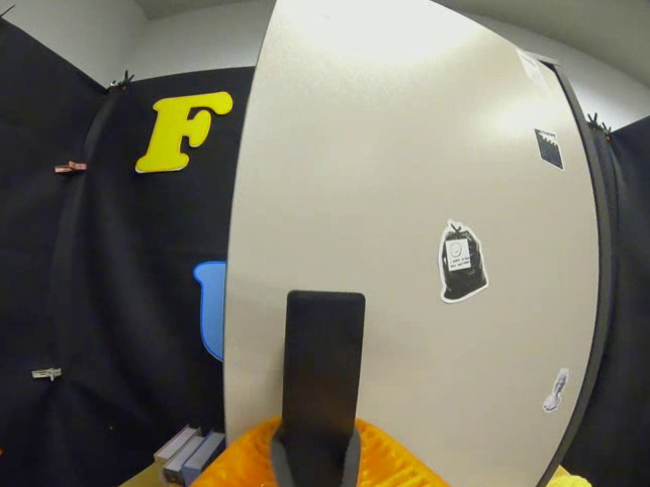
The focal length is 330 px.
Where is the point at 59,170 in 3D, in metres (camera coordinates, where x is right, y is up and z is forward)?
(-0.802, 0.281, 0.725)

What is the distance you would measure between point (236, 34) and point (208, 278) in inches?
40.91

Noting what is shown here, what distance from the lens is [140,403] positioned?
0.697 metres

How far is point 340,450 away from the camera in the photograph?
10.2 centimetres

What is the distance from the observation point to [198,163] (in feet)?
2.653

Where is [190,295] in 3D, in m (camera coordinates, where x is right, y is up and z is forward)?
(-0.334, -0.142, 0.750)

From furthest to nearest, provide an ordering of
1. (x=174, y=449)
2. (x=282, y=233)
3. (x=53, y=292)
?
(x=53, y=292)
(x=174, y=449)
(x=282, y=233)

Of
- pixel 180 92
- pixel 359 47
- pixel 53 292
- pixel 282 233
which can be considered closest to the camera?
pixel 282 233

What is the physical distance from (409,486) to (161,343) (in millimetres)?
828

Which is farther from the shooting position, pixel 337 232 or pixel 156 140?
pixel 156 140

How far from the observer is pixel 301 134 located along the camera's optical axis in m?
0.147

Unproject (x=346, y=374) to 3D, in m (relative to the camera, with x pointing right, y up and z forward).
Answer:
(0.008, -0.054, 0.109)

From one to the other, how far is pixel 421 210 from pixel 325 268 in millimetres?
57

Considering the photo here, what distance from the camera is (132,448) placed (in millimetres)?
660

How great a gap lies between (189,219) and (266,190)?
71.9cm

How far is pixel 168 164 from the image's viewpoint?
81.1cm

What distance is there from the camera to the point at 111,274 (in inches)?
29.74

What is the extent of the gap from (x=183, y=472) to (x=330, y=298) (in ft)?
1.515

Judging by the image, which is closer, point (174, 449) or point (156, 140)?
point (174, 449)

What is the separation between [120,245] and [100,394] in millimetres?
507

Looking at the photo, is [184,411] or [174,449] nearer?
[174,449]

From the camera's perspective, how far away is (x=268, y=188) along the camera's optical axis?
0.140 meters

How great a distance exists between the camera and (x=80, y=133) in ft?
2.609
